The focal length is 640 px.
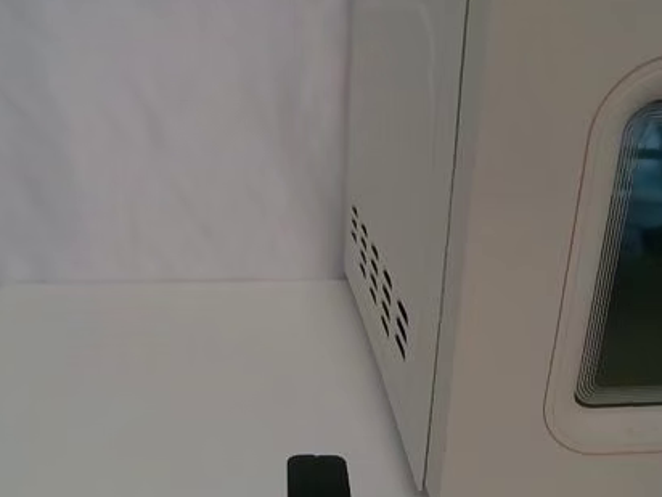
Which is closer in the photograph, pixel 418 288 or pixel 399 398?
pixel 418 288

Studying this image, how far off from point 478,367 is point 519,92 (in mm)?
102

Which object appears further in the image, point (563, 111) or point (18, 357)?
point (18, 357)

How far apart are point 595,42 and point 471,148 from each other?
0.048 meters

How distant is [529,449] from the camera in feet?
0.871

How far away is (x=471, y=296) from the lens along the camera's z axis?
234 millimetres

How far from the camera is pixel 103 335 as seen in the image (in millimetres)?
446

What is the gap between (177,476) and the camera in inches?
12.60

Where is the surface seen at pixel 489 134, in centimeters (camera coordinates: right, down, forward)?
(5.1, -3.7, 21.1)

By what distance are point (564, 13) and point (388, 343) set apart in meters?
0.208

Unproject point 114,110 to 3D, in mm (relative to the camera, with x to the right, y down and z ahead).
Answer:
(-166, -107, 479)

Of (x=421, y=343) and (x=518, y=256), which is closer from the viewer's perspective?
(x=518, y=256)

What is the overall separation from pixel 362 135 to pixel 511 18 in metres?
0.242

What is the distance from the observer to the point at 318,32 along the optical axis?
476 millimetres

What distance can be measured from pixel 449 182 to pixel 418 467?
139 mm

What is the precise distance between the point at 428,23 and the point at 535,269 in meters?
0.107

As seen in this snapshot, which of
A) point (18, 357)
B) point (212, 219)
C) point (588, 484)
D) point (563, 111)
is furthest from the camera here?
point (212, 219)

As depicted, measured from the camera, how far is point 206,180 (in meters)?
0.510

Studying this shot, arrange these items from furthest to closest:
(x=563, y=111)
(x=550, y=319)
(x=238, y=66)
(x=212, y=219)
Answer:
(x=212, y=219) → (x=238, y=66) → (x=550, y=319) → (x=563, y=111)

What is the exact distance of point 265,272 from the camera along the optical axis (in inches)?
21.49

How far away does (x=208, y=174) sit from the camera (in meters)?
0.509

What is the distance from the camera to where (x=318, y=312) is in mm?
492

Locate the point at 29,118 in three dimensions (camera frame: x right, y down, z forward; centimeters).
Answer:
(-23.2, -10.1, 47.3)
